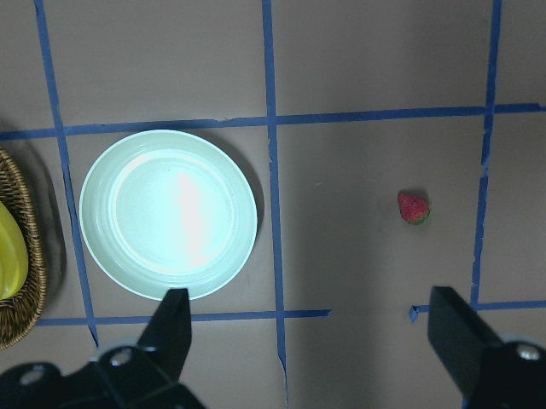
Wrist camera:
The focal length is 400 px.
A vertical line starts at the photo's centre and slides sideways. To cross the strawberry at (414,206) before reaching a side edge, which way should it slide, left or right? right
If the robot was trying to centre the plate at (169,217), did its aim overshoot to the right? yes
